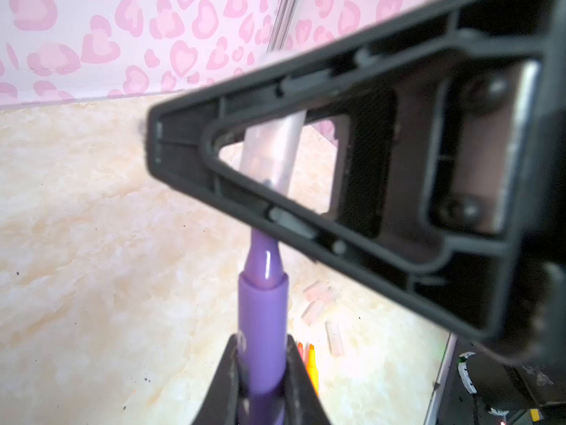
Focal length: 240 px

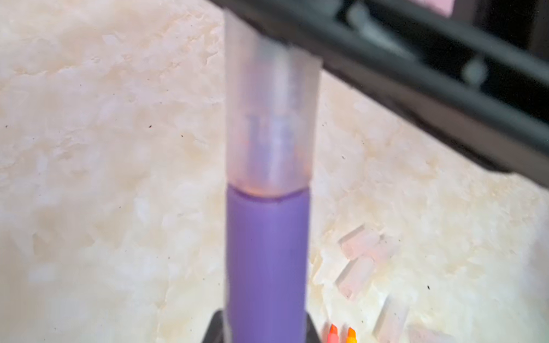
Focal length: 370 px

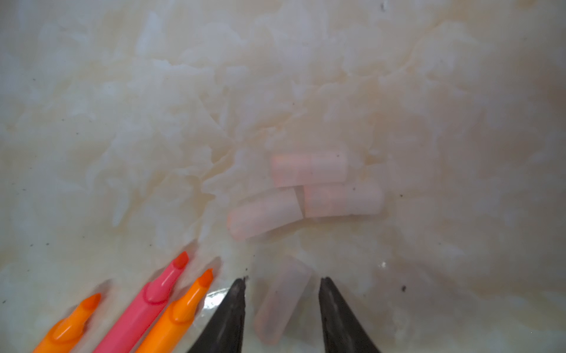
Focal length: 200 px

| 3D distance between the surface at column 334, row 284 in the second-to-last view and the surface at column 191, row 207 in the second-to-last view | 136 mm. |
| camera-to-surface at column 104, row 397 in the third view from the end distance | 205 mm. |
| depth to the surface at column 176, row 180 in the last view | 111 mm. |
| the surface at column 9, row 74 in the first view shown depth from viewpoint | 344 mm. |
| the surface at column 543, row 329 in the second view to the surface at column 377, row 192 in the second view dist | 196 mm. |
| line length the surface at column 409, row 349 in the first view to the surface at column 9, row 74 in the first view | 750 mm. |
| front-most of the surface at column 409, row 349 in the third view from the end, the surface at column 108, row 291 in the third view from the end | The surface at column 108, row 291 in the third view from the end. |
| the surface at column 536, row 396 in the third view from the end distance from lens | 292 mm. |
